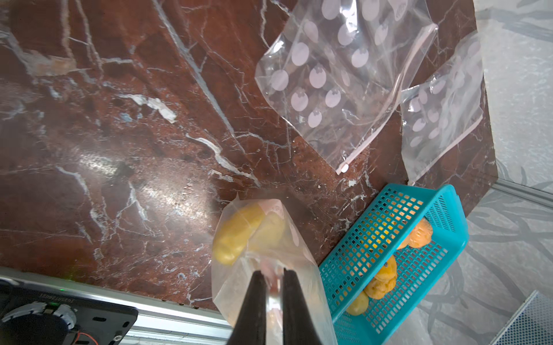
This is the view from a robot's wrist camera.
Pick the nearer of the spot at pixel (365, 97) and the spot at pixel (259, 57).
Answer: spot at pixel (259, 57)
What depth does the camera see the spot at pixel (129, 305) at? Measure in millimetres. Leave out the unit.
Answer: 284
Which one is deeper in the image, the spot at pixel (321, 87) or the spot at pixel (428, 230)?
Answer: spot at pixel (428, 230)
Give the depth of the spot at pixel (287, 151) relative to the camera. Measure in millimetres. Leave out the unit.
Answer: 301
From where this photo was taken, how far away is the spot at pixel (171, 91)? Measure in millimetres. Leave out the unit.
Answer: 217
